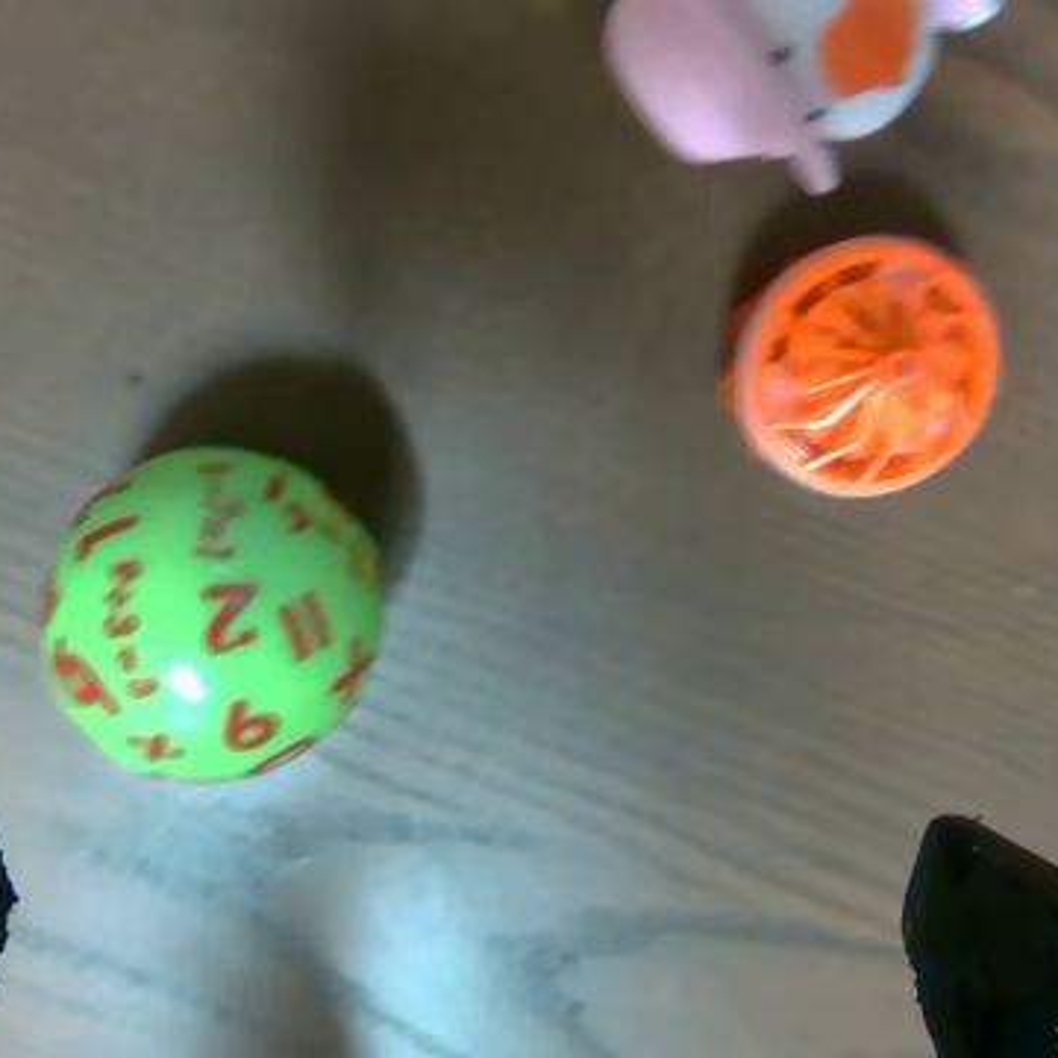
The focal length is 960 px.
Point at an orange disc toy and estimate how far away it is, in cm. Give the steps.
Location: (865, 354)
Opposite edges: (741, 429), (988, 306)
Size in the image = √((988 - 741)² + (429 - 306)²) = 276 px
Actual size ≈ 5.3 cm
Depth = focal length × actual size / size in the image = 960 × 5.3 / 276 = 18.4 cm
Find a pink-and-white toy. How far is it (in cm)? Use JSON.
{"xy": [762, 77], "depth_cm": 16.2}
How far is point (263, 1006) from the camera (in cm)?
25.3
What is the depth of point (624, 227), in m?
0.207
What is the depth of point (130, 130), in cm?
20.2
